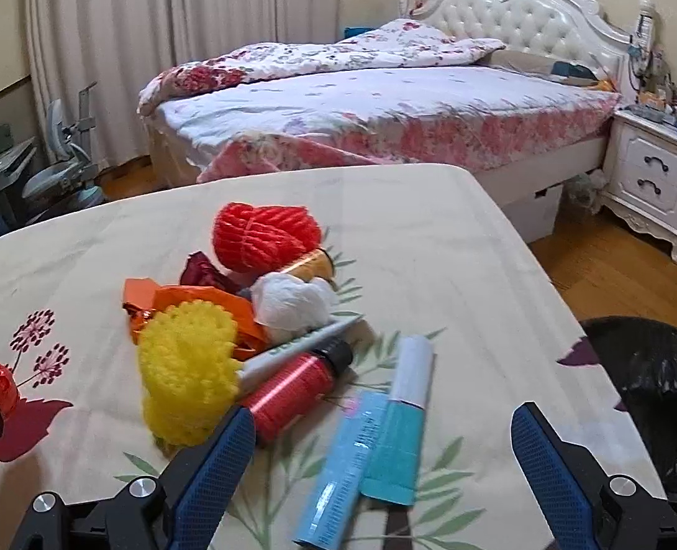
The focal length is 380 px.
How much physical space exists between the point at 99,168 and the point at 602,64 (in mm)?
3307

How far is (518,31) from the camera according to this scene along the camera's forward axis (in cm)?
178.7

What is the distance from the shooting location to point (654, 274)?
120.0 cm

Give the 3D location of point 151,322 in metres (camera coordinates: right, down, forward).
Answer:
(-0.085, 0.020, 0.158)

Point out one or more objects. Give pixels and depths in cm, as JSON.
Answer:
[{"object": "teal-and-white tube", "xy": [405, 406], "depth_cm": 17.6}, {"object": "blue tube", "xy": [340, 480], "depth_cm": 14.9}, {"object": "white nightstand", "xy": [663, 169], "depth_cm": 117.0}, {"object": "bed", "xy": [384, 107], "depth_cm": 78.7}, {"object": "red bottle", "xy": [290, 393], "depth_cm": 17.6}]

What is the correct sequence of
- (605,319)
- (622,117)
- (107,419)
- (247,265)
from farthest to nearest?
(622,117), (605,319), (247,265), (107,419)

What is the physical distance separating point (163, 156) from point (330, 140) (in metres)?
1.546

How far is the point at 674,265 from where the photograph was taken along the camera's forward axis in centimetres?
123.8

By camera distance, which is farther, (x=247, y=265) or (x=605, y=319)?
(x=605, y=319)

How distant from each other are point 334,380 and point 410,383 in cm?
4.3

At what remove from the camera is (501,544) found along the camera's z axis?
4.80 inches

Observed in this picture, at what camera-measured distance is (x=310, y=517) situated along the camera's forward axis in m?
0.135

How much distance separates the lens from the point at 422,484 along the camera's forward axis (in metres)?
0.151

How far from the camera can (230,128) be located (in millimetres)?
759

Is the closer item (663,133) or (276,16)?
(663,133)

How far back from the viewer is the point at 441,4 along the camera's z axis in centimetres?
217.2

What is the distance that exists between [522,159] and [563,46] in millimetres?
1250

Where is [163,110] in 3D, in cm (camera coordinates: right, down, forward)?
(-65.7, -61.0, 121.4)
